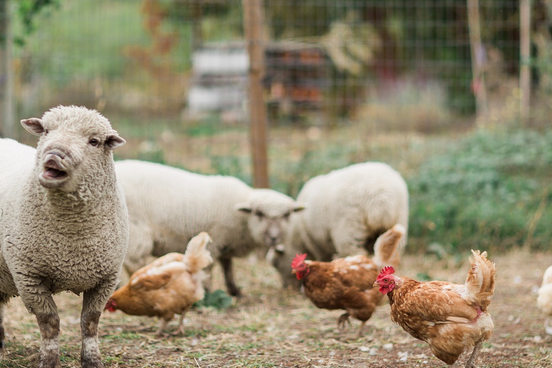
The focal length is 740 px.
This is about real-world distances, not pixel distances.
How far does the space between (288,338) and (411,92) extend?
24.6 ft

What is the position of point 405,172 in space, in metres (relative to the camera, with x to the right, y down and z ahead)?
(1.65, -0.15, 9.53)

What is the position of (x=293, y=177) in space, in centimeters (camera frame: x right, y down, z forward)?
(21, -8, 915)

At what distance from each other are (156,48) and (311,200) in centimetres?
825

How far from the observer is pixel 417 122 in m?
11.3

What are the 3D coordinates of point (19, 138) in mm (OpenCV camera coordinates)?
(-3268, -577, 9319)

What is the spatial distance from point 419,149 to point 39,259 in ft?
22.2

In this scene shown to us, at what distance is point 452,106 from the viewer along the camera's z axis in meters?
13.1

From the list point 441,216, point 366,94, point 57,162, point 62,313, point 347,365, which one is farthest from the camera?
point 366,94

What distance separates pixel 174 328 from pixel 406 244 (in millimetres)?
3522

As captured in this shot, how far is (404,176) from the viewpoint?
9.34 m

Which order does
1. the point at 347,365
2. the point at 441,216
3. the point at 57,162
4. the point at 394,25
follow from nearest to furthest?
the point at 57,162, the point at 347,365, the point at 441,216, the point at 394,25

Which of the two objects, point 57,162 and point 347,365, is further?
point 347,365

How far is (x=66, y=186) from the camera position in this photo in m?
3.87

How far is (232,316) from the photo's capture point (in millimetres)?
6172

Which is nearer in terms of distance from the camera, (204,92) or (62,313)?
(62,313)

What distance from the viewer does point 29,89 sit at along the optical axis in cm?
1016

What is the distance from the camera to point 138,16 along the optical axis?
16.9 m

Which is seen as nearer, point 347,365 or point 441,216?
point 347,365

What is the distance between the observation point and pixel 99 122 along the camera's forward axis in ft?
13.3

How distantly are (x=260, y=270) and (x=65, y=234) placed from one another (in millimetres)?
4134

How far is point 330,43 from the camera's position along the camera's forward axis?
11024 mm

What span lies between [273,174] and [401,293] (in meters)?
5.13
